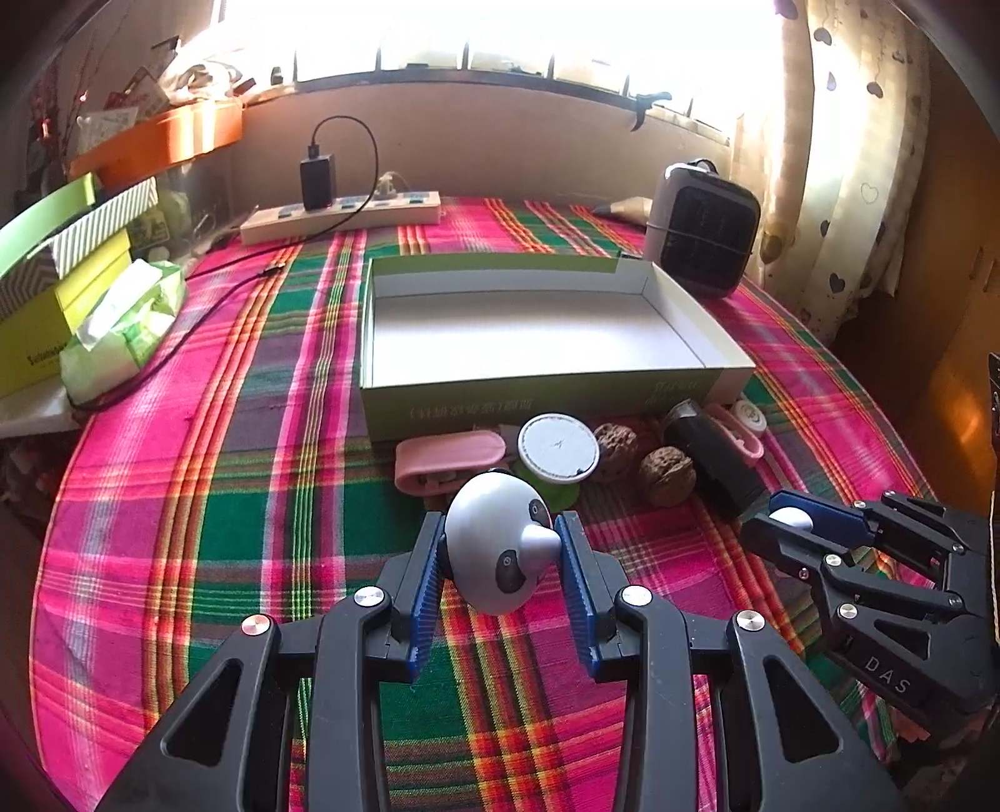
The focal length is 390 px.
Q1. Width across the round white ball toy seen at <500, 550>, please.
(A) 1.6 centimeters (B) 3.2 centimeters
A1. (B) 3.2 centimeters

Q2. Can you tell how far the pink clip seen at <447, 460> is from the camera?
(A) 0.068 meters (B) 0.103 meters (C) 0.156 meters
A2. (C) 0.156 meters

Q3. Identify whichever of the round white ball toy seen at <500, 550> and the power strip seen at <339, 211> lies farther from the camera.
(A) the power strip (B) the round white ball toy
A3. (A) the power strip

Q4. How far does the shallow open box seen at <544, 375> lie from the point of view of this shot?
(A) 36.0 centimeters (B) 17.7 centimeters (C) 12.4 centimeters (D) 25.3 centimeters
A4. (B) 17.7 centimeters

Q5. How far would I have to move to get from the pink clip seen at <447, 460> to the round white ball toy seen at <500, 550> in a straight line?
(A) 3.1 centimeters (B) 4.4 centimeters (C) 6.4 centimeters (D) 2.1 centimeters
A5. (C) 6.4 centimeters

